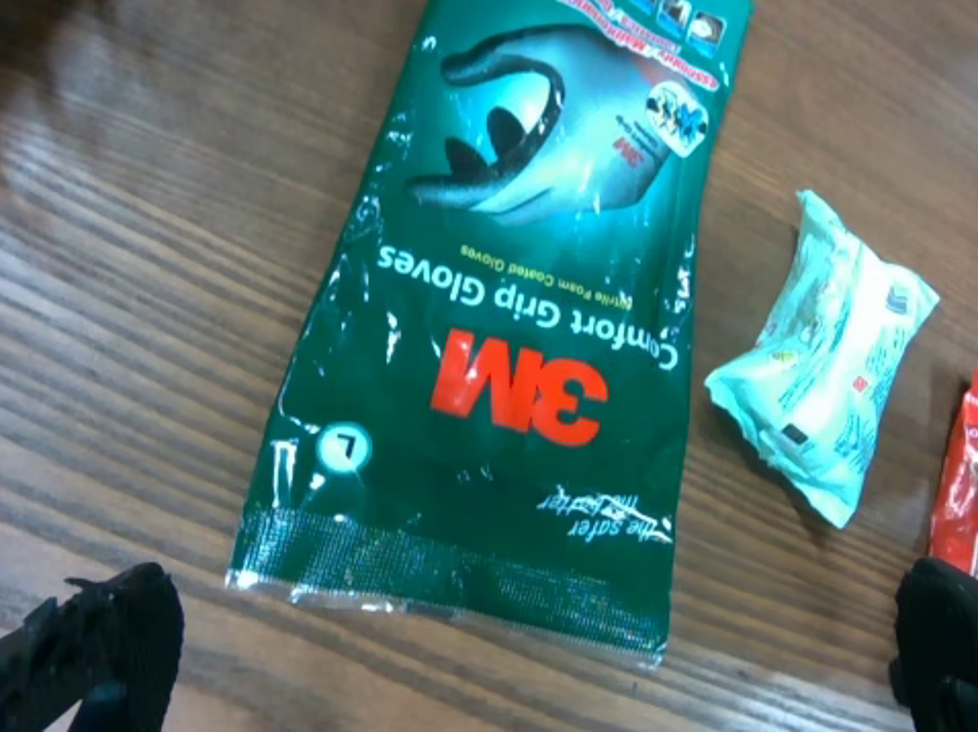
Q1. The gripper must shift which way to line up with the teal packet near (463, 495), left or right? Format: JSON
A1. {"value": "left"}

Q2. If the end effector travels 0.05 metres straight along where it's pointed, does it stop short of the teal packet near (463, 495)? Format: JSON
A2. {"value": true}

